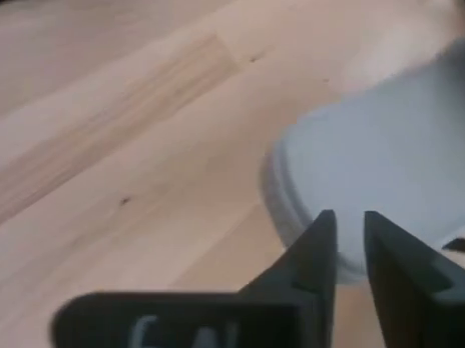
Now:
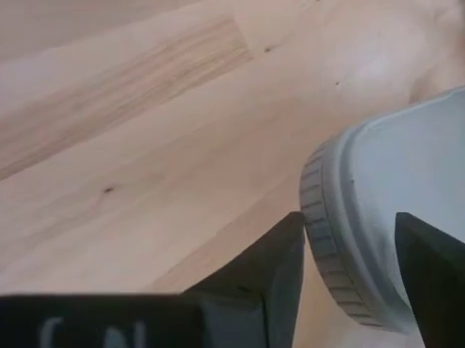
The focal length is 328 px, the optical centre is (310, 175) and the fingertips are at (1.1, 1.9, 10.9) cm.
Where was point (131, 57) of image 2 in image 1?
[130, 84]
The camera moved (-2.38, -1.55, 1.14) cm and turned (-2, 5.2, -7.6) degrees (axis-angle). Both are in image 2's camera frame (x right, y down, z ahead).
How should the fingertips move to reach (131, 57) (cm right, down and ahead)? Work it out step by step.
Same point in image 1: (130, 84)
Lens distortion: small
With the camera's turn undone = (130, 84) rotated by (2, -5.2, 7.6) degrees = (102, 39)
Disparity in x = 102 - 131 = -29 px
Pixels from centre = 102 - 310 = -208 px
Depth = (focal length * move right - pixels from centre * move ahead) / disparity = (328 * (-2.38) - (-208) * 1.14) / (-29) = (-780.64 - (-237.12)) / (-29) = -543.52 / (-29) = 18.7 cm
Right of the camera ≈ -10.3 cm
Down from the camera ≈ -6.9 cm
From the fingertips = (right, down, depth) - fingertips = (-10.3, -6.9, 18.7) - (1.1, 1.9, 10.9) = (-11.4, -8.8, 7.8) cm
Would closing now pinch that exact spot? no
